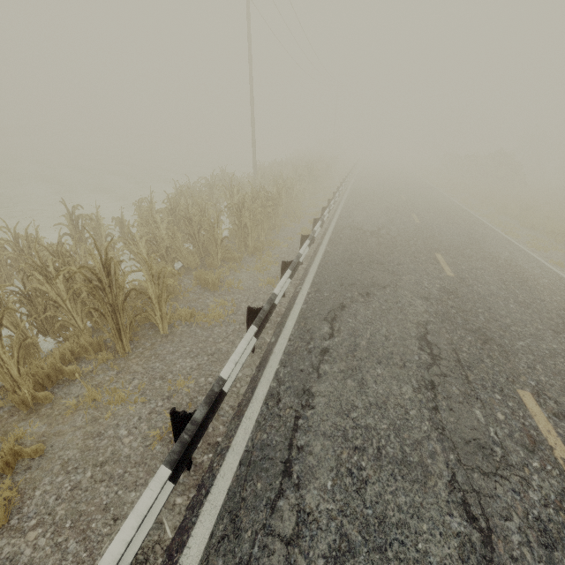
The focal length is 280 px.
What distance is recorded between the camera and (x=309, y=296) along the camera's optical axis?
21.0ft

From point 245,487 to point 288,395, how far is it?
4.07 ft

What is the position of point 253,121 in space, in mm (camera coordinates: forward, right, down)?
(18812, -1911, -10729)

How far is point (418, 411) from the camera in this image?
3699 millimetres

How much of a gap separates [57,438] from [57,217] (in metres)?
12.9

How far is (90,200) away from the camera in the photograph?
15.8 m

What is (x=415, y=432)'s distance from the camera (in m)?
3.44

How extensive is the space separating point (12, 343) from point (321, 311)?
5.18 metres

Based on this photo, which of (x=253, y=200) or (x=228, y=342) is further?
(x=253, y=200)

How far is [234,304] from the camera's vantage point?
6.09 metres

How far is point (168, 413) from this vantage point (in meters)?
3.74

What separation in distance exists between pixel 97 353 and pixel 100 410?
1.23 metres

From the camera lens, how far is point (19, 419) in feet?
11.6

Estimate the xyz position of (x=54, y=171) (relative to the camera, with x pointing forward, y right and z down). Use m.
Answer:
(24.45, -19.75, -9.59)

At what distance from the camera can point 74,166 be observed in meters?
28.0

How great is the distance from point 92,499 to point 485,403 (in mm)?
4822

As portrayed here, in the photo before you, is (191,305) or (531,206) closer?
(191,305)

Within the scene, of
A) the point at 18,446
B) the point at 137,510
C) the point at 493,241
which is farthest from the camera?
the point at 493,241

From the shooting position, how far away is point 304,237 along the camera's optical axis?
7.90m

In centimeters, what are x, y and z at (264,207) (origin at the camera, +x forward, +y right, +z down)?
(953, -61, -252)

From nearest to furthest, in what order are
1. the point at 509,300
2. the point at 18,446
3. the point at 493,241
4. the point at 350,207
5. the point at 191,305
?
the point at 18,446, the point at 191,305, the point at 509,300, the point at 493,241, the point at 350,207

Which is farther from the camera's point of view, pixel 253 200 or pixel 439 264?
pixel 253 200
